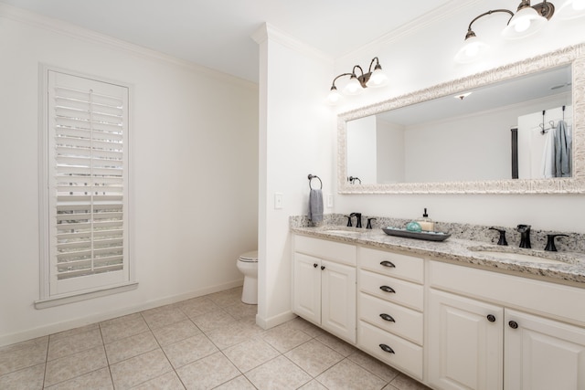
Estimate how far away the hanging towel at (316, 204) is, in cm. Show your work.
Edge pixels: (316, 189), (316, 225)
Real size ≈ 33.7 cm
Size in pixels = 225 − 189 = 36 px
Focal length ≈ 260 px
Depth = focal length × real size ÷ size in pixels = 260 × 33.7 ÷ 36 = 243.4 cm
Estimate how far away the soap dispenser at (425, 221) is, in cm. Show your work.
Edge pixels: (423, 208), (434, 230)
Real size ≈ 18.0 cm
Size in pixels = √((434 − 423)² + (230 − 208)²) = 25 px
Depth = focal length × real size ÷ size in pixels = 260 × 18.0 ÷ 25 = 187.2 cm
